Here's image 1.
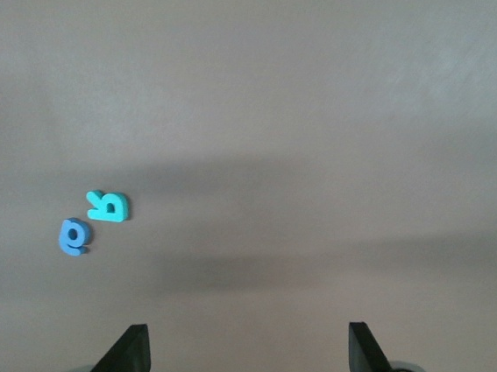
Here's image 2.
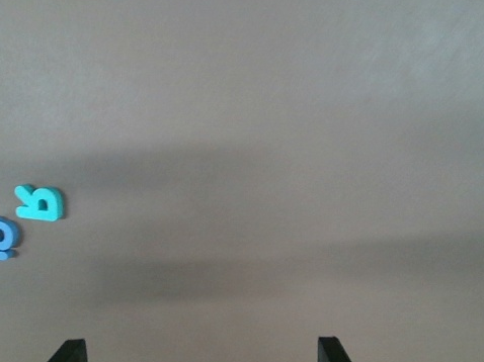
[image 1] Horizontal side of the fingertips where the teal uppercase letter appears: left
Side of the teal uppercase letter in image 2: left.
